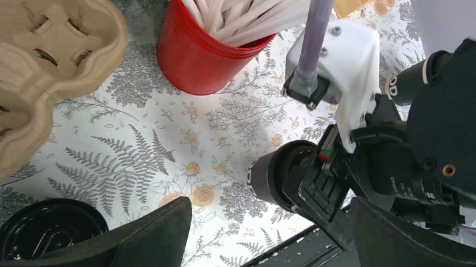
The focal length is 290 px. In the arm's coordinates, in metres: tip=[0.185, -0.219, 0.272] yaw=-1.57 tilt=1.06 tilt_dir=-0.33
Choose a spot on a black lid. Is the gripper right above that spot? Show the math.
Black lid: pixel (55, 223)
Spot straight below the gripper: (175, 194)
Offset right in the picture ≈ -0.120 m
Offset up in the picture ≈ -0.027 m
Picture right, in the arm's axes = (cos(yaw), sin(yaw)) = (cos(-1.57), sin(-1.57)) = (0.001, -1.000)
Picture up, in the arm's axes = (-sin(yaw), cos(yaw)) = (1.000, 0.001)
Move = offset right · picture right + offset up · picture up = -0.120 · (0.001, -1.000) + (-0.027) · (1.000, 0.001) = (-0.027, 0.120) m
New position = tip + move = (0.185, -0.219) + (-0.027, 0.120) = (0.158, -0.099) m
Distance to move = √((-0.027)² + 0.120²) = 0.123 m
Lined up (within 0.02 m)? 0.123 ≥ 0.02, so no
